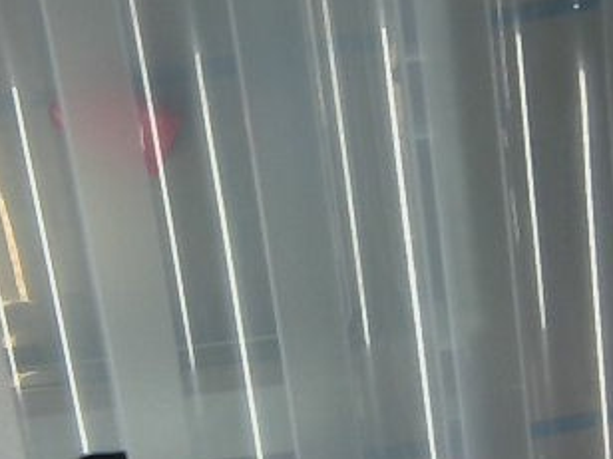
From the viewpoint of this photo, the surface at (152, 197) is 13.0 inches away.
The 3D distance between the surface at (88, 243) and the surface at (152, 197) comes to 1.1 inches.
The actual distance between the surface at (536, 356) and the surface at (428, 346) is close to 1.6 inches.
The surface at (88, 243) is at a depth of 13.2 inches.
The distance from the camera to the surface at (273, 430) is 14.0 inches.
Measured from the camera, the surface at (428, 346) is 13.5 inches away.
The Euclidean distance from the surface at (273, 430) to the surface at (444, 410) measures 2.5 inches.
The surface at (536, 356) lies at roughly 13.4 inches from the camera.
